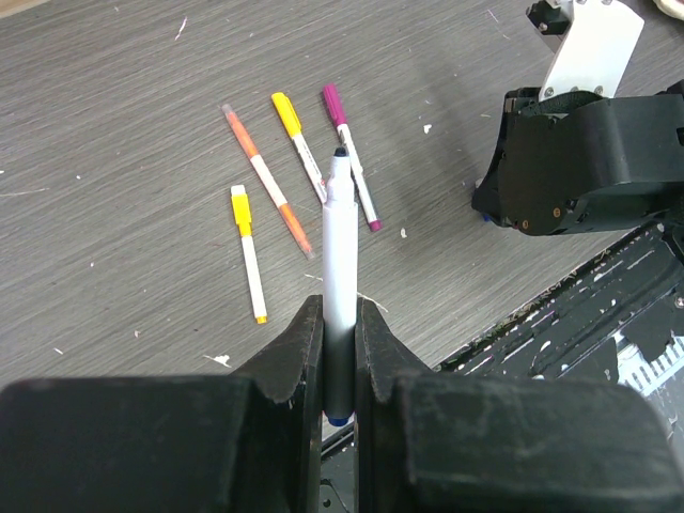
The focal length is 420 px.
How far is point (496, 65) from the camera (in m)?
0.424
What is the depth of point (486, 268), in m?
0.390
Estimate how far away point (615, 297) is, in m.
0.410
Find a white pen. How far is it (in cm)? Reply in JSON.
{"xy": [340, 208], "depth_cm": 10.1}
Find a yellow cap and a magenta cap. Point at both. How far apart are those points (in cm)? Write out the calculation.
Yellow cap: pixel (283, 106), depth ~ 36.5 cm
Magenta cap: pixel (333, 102), depth ~ 37.5 cm
Offset in the image plane ~ 4.4 cm
Depth offset = 37.5 - 36.5 = 1.0 cm
Straight-line distance = sqrt(offset in the image plane**2 + depth offset**2) = sqrt(4.4**2 + 1.0**2) = 4.5 cm
